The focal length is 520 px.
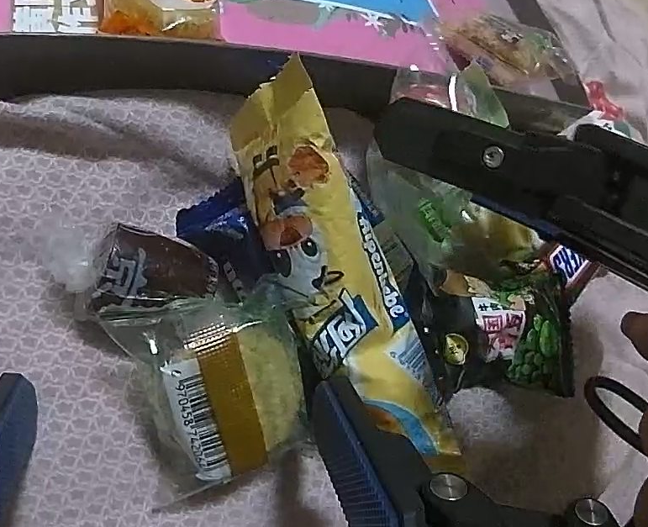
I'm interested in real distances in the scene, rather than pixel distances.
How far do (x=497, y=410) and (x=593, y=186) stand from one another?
10.4 centimetres

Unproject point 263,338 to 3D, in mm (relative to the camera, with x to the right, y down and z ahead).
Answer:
(-13, 17, 115)

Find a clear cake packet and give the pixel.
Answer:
[233,404]

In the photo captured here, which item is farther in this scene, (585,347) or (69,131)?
(585,347)

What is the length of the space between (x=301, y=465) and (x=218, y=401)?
0.150 ft

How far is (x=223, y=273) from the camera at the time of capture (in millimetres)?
130

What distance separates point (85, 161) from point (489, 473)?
170 millimetres

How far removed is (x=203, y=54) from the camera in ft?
0.44

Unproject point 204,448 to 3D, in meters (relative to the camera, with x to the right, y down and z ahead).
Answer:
(-0.025, 0.041, 0.108)

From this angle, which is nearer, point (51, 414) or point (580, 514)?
point (580, 514)

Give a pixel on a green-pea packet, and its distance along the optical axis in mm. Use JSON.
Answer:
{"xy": [526, 336], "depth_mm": 175}

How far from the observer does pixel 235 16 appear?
7.11 inches

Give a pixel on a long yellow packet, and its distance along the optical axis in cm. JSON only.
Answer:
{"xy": [324, 245], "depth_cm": 12.2}

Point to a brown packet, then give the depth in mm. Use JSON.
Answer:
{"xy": [149, 270], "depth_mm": 118}

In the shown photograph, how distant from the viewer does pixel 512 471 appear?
17.9 cm

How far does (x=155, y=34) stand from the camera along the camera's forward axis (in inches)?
5.22

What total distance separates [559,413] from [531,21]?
22.3 centimetres

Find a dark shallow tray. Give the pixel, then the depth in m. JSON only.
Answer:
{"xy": [105, 67], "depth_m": 0.123}

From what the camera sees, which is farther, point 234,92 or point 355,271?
point 234,92

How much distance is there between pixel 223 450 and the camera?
11.0 centimetres

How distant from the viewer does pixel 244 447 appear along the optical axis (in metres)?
0.11

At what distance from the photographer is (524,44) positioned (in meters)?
0.23
